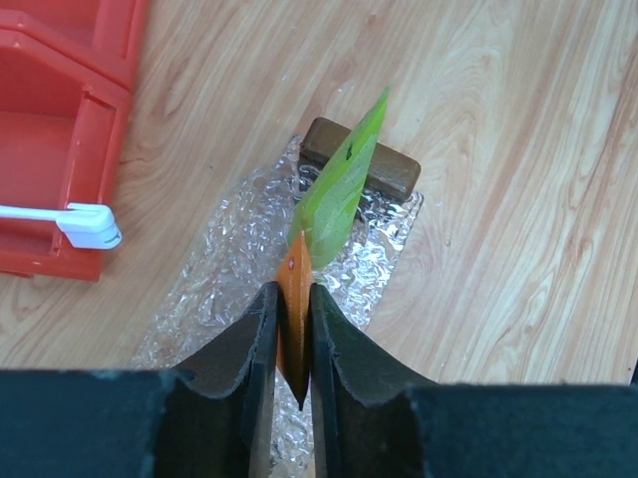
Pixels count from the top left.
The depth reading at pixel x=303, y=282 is 12.1cm.
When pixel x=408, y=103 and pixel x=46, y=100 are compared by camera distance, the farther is pixel x=408, y=103.
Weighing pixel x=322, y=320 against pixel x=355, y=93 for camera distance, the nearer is pixel x=322, y=320.
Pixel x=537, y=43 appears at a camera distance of 33.3cm.
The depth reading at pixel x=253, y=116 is 29.8cm.
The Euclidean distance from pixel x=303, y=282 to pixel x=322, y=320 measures 1.7cm.
